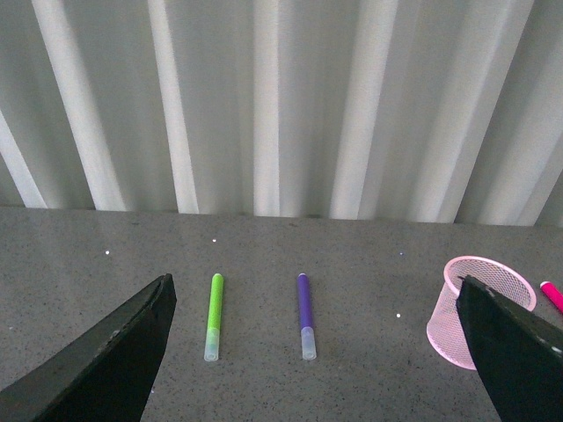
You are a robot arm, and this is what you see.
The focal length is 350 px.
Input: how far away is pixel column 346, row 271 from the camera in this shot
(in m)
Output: 0.54
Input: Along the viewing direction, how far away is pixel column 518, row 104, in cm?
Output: 57
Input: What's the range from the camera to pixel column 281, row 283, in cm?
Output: 51
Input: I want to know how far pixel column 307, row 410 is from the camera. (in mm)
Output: 352
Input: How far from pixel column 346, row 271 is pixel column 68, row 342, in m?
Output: 0.38
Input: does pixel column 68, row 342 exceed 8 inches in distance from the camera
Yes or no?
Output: Yes.
